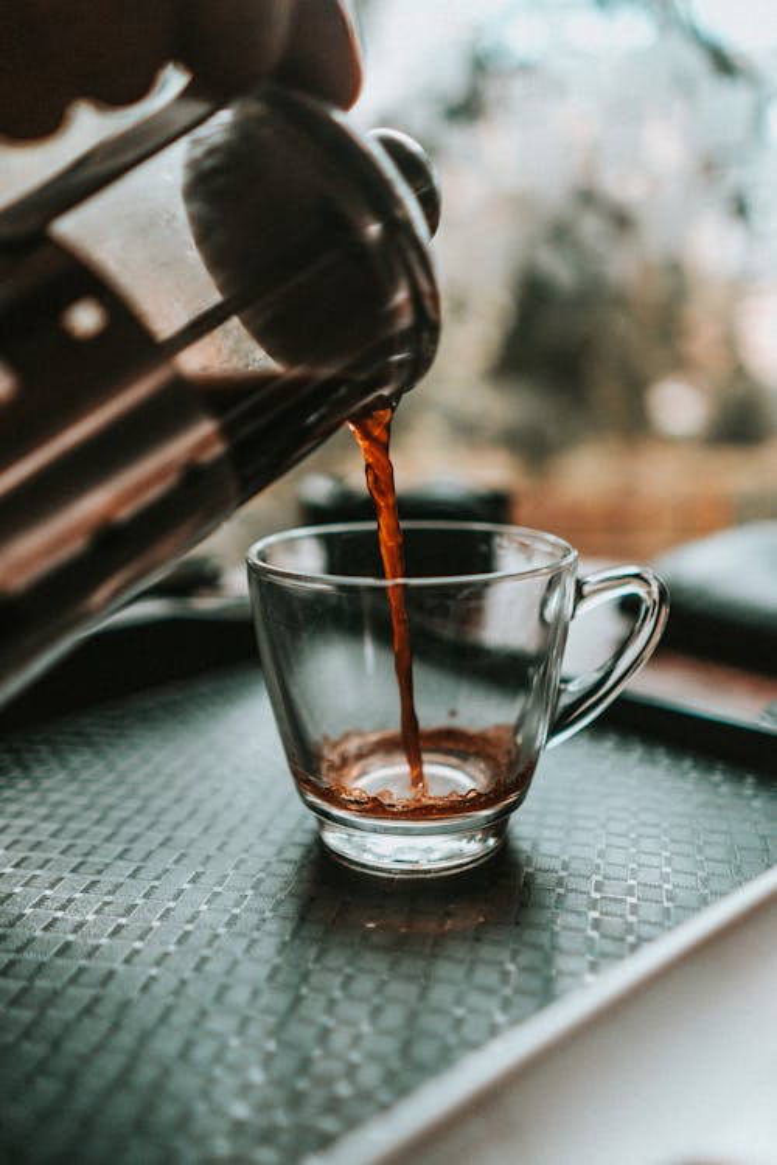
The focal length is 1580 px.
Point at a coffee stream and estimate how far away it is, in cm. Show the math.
Pixel: (392, 569)
Edges: (373, 410), (420, 796)
Size in the image = sqrt((420 - 373)^2 + (796 - 410)^2) = 389 px
Actual size ≈ 9.3 cm
Distance = focal length * actual size / size in the image = 1580 * 9.3 / 389 = 37.8 cm
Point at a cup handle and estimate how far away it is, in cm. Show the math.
Pixel: (623, 659)
Edges: (549, 747), (647, 567)
Size in the image = sqrt((647 - 549)^2 + (747 - 567)^2) = 205 px
Actual size ≈ 5.1 cm
Distance = focal length * actual size / size in the image = 1580 * 5.1 / 205 = 39.3 cm
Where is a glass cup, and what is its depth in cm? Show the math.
Pixel: (456, 678)
Edges: (288, 758), (645, 569)
Size in the image = sqrt((645 - 288)^2 + (758 - 569)^2) = 404 px
Actual size ≈ 9.8 cm
Distance = focal length * actual size / size in the image = 1580 * 9.8 / 404 = 38.3 cm
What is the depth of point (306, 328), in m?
0.307
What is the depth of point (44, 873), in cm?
36.9
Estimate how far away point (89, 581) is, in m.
0.299
